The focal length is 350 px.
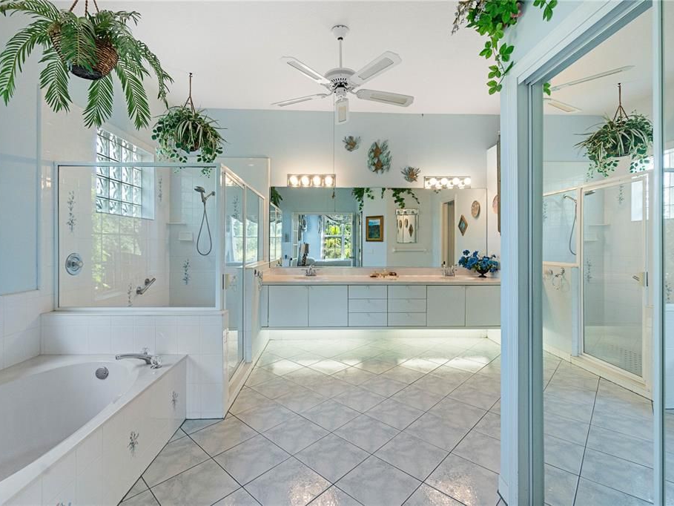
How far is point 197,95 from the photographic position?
3.83 m

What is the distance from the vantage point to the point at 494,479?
1744 millimetres

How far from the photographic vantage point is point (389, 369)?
3.29 metres

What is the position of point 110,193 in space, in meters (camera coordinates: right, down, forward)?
(-1.72, -0.45, 2.64)

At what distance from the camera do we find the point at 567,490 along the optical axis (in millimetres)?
1418

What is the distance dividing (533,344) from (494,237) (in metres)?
3.10

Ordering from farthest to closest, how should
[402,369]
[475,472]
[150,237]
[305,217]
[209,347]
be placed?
[305,217] > [402,369] > [150,237] > [209,347] > [475,472]

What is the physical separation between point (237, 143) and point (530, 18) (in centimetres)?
350

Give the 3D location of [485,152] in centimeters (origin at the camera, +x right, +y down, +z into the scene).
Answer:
(188, -127, 446)

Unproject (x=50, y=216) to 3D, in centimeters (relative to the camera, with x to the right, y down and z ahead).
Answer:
(-187, -24, 227)

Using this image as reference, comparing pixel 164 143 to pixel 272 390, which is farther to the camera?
pixel 164 143

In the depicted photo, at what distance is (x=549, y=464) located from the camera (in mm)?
1497

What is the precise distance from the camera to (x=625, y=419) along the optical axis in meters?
1.14

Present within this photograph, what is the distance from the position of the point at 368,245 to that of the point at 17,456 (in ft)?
11.2

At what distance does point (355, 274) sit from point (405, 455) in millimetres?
2535

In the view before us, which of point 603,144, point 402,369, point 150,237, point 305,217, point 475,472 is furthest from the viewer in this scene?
point 305,217

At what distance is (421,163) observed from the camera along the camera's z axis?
440 cm

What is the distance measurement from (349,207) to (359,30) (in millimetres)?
2019

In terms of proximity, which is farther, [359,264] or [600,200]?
[359,264]

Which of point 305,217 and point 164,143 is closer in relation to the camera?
point 164,143

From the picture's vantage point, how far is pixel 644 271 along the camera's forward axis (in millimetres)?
1039

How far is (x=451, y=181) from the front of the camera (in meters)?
4.45

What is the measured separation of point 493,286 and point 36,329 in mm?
3995
